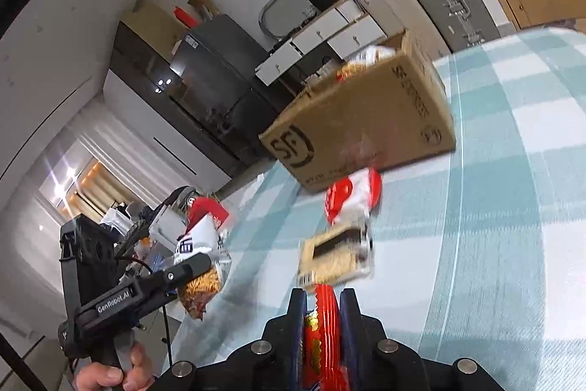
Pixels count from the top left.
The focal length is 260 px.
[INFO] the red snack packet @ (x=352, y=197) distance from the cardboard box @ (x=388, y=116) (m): 0.09
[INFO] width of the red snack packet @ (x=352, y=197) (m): 0.06
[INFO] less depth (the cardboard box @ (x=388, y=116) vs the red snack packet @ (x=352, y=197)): cardboard box
